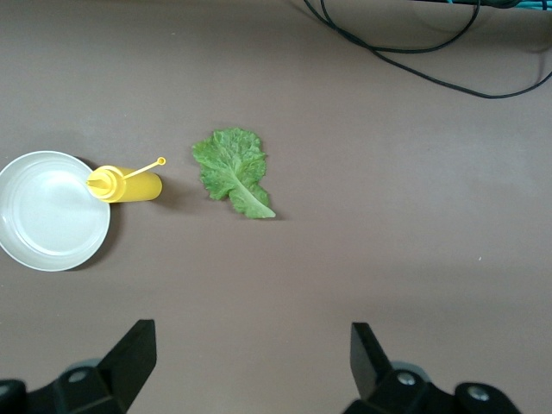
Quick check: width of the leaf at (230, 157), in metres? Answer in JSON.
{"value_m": 0.107}
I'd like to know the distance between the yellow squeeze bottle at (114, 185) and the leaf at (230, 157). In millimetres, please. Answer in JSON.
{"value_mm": 190}
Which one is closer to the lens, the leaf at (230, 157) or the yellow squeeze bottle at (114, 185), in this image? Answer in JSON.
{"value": "yellow squeeze bottle"}
